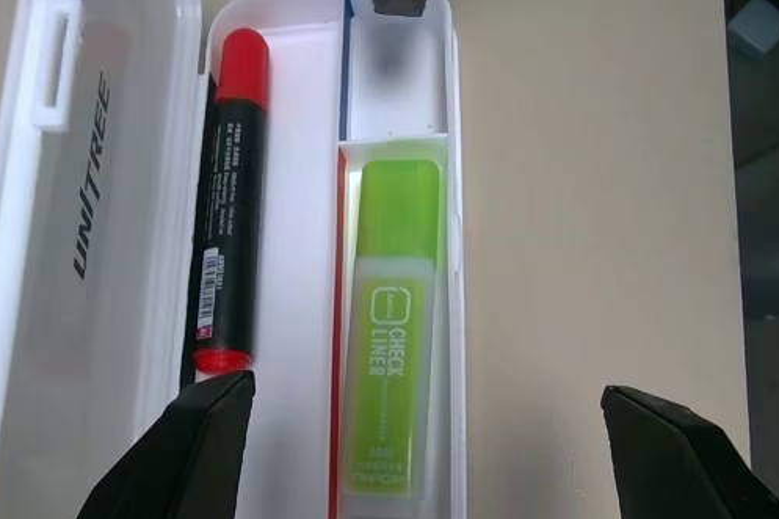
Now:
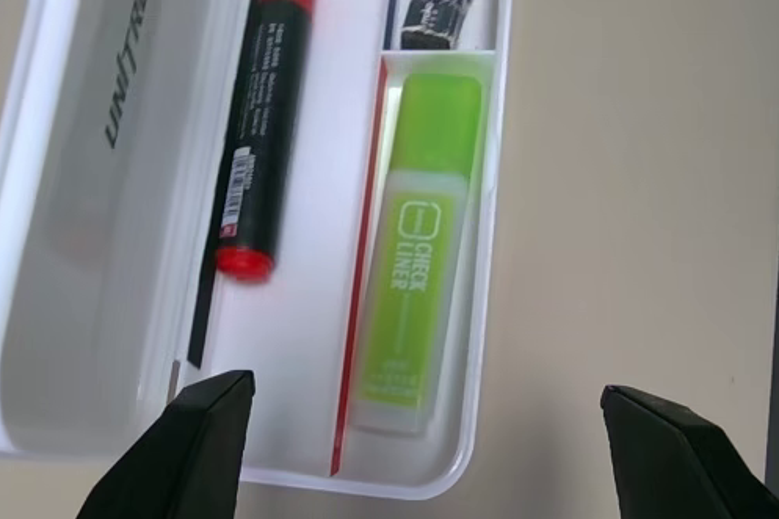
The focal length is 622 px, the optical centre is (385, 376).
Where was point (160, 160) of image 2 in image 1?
[131, 277]
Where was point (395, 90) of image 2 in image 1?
[355, 175]
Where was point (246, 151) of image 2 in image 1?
[215, 252]
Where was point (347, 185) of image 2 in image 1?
[316, 274]
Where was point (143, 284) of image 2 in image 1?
[124, 401]
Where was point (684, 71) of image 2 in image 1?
[631, 135]
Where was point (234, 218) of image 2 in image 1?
[209, 320]
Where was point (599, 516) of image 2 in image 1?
out of view
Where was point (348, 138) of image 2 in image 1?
[314, 227]
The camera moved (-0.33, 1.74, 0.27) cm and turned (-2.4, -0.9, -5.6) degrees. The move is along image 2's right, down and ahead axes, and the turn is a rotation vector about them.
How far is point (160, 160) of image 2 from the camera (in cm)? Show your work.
Match in image 1: (131, 277)
Lens distortion: small
With the camera's turn undone = (131, 277) rotated by (2.4, 0.9, 5.6) degrees = (152, 227)
Shift in y = 227 - 160 = 67 px
Pixels from centre = 227 - 376 = -149 px
Depth = (focal length * move down - pixels from centre * move ahead) / shift = (622 * 1.74 - (-149) * 0.27) / 67 = (1082.28 - (-40.23)) / 67 = 1122.51 / 67 = 16.8 cm
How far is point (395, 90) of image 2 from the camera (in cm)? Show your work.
Match in image 1: (355, 175)
Lens distortion: small
With the camera's turn undone = (355, 175) rotated by (2.4, 0.9, 5.6) degrees = (386, 144)
Shift in y = 144 - 90 = 54 px
Pixels from centre = 144 - 376 = -232 px
Depth = (focal length * move down - pixels from centre * move ahead) / shift = (622 * 1.74 - (-232) * 0.27) / 54 = (1082.28 - (-62.64)) / 54 = 1144.92 / 54 = 21.2 cm
